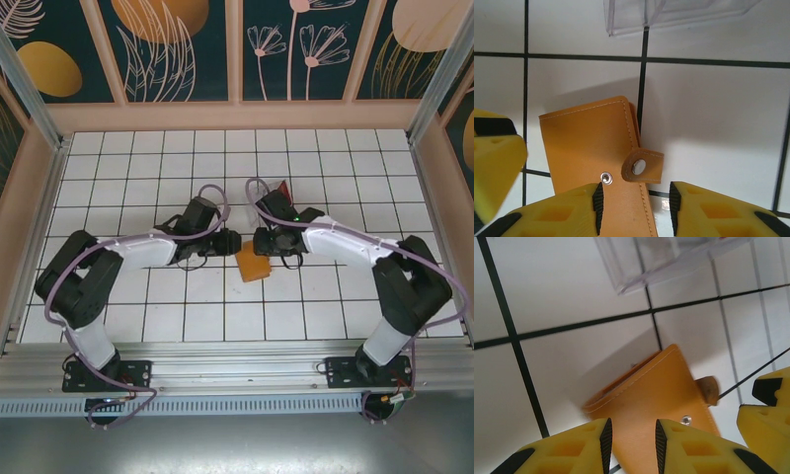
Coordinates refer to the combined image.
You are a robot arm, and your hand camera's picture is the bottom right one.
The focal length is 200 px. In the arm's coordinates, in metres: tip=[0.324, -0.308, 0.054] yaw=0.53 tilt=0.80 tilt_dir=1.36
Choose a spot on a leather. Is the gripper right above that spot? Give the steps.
Leather: at (632, 441)
Where the gripper would land: (608, 418)
Gap right in the image ≈ 0.018 m
Gap up in the image ≈ -0.016 m
Image right, in the arm's axes = (cos(yaw), sin(yaw)) = (cos(0.53), sin(0.53)) = (0.863, 0.506)
Image up, in the arm's axes = (-sin(yaw), cos(yaw)) = (-0.506, 0.863)
Move = gap right × image right + gap up × image up = 0.018 × (0.863, 0.506) + (-0.016) × (-0.506, 0.863) = (0.024, -0.005) m
New position = tip + move = (0.324, -0.308) + (0.024, -0.005) = (0.348, -0.313) m
Length of the move = √(0.024² + (-0.005)²) = 0.025 m
Lined up (within 0.02 m)? 0.025 ≥ 0.02, so no
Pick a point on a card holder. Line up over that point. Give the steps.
Card holder: at (656, 400)
Where the gripper would land: (608, 418)
Gap right in the image ≈ 0.033 m
Gap up in the image ≈ 0.009 m
Image right, in the arm's axes = (cos(yaw), sin(yaw)) = (cos(0.53), sin(0.53)) = (0.863, 0.506)
Image up, in the arm's axes = (-sin(yaw), cos(yaw)) = (-0.506, 0.863)
Move = gap right × image right + gap up × image up = 0.033 × (0.863, 0.506) + 0.009 × (-0.506, 0.863) = (0.024, 0.024) m
New position = tip + move = (0.324, -0.308) + (0.024, 0.024) = (0.348, -0.284) m
Length of the move = √(0.024² + 0.024²) = 0.034 m
Lined up already (within 0.02 m)? 0.034 ≥ 0.02, so no
